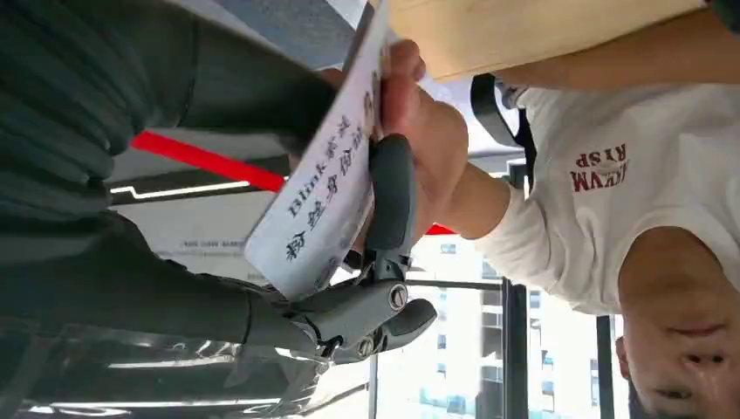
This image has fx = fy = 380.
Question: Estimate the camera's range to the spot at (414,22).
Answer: 44.2cm

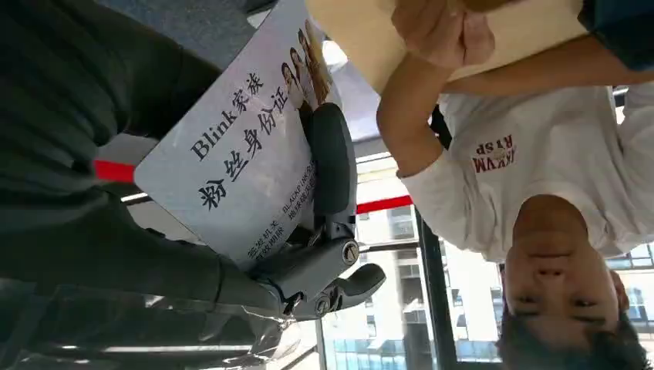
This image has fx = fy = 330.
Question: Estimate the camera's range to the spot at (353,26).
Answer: 39.0cm

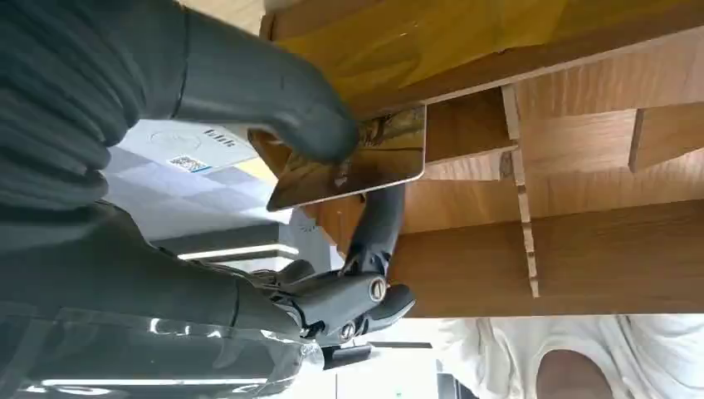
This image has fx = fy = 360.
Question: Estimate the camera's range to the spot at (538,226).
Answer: 23.3cm

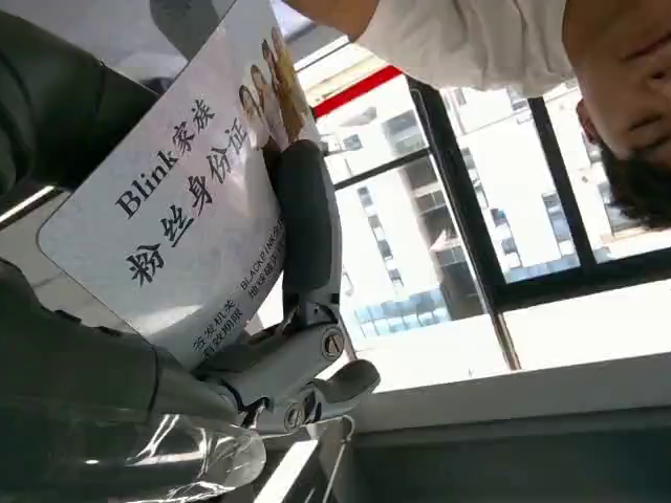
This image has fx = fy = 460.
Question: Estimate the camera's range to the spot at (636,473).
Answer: 285.2cm

